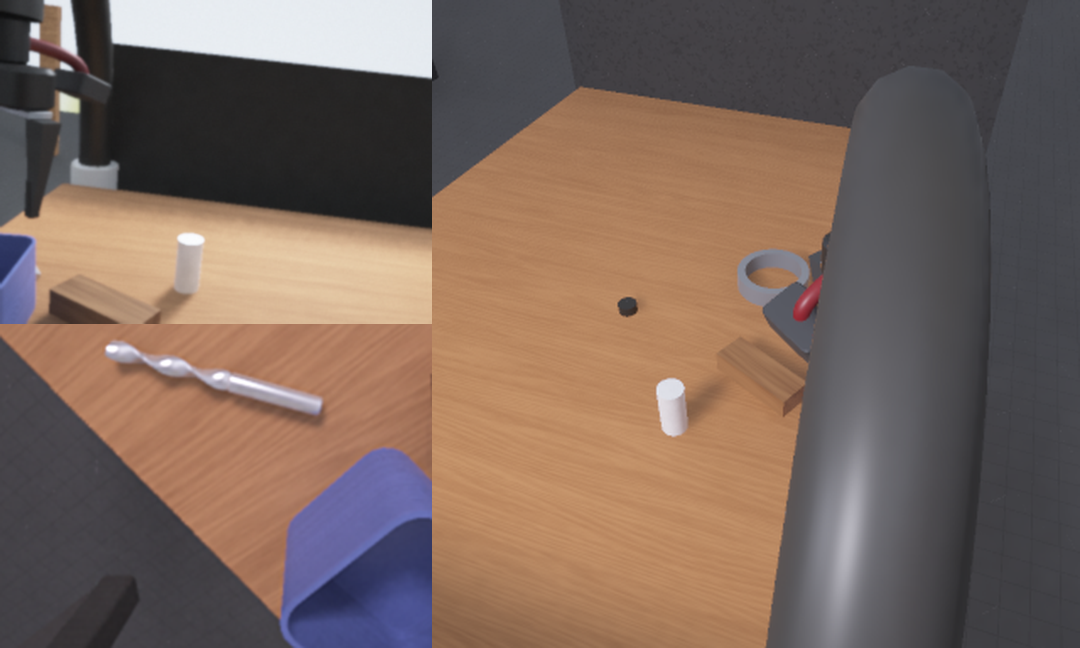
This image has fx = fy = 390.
1. how much behind the spot at (232,378) is the spot at (193,616)
Round it.
Roughly 36 inches.
2. Check: the spot at (19,439) nearer than 20 inches to camera? Answer yes or no.
no
3. How far are the spot at (100,568) and the bin at (397,597) from each other? Round it.
They're about 37 inches apart.
4. Depth to the bin at (397,597), please. Round it.
9 inches.
5. For the spot at (340,381) and the spot at (113,556), which is farther from the camera?
Farther: the spot at (113,556)
